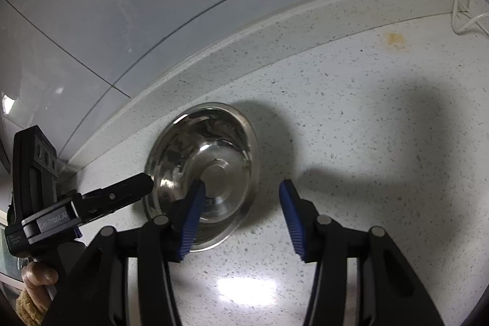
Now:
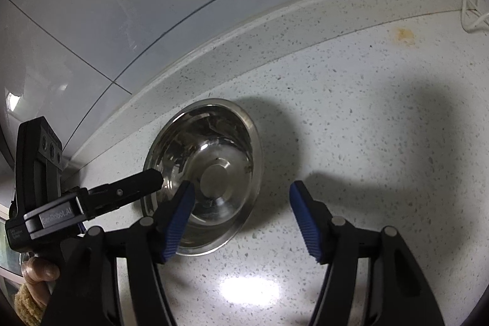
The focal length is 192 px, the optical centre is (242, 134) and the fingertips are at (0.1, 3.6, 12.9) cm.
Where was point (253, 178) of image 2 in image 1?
[251, 177]
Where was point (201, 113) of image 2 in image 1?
[201, 116]
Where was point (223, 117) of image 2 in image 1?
[222, 120]
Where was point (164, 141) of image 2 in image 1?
[164, 143]
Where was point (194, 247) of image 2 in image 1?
[195, 244]
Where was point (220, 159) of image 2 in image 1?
[218, 160]
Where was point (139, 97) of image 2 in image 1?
[138, 100]
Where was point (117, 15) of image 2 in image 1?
[118, 18]
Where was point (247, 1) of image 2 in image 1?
[244, 8]
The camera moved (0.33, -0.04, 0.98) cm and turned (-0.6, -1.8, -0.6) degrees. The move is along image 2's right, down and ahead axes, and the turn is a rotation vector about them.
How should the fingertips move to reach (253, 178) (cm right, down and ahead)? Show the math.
Same point in image 1: (251, 177)
Lens distortion: small
Corrected for the turn = (251, 177) rotated by (0.6, 1.8, 0.6) degrees = (257, 175)
Disparity in x = 257 - 253 = 4 px, too small to triangulate
Estimated depth ≈ 11.4 cm
Right of the camera = (x - centre x) * depth / focal length = (253 - 242) * 11.4 / 192 = 0.7 cm
Down from the camera = (y - centre y) * depth / focal length = (178 - 134) * 11.4 / 192 = 2.6 cm
From the fingertips = (right, down, depth) - fingertips = (0.7, 2.6, 11.4) - (0.1, 3.6, 12.9) = (0.6, -1.0, -1.5) cm
Is that point where the fingertips would close? maybe
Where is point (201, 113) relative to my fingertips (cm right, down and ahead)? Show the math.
Same point in image 1: (201, 116)
Lens distortion: small
Corrected for the turn = (201, 116) rotated by (0.6, 1.8, 0.6) degrees = (207, 114)
Disparity in x = 207 - 201 = 6 px, too small to triangulate
Estimated depth ≈ 16.4 cm
Right of the camera = (x - centre x) * depth / focal length = (201 - 242) * 16.4 / 192 = -3.5 cm
Down from the camera = (y - centre y) * depth / focal length = (113 - 134) * 16.4 / 192 = -1.8 cm
From the fingertips = (right, down, depth) - fingertips = (-3.5, -1.8, 16.4) - (0.1, 3.6, 12.9) = (-3.6, -5.4, 3.5) cm
Is that point where the fingertips would close? no
